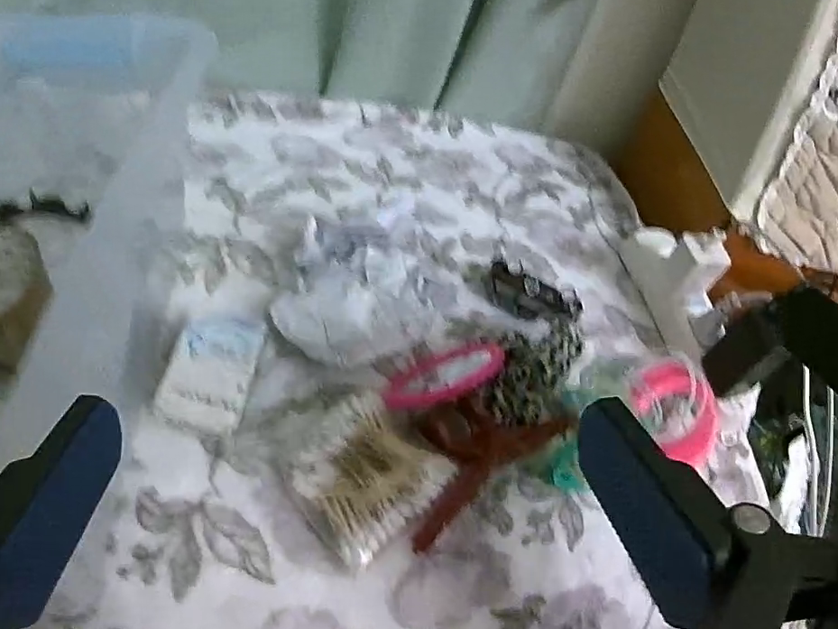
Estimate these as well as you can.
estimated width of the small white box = 48 mm
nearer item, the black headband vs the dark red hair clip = The dark red hair clip
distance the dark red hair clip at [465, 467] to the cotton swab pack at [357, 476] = 58 mm
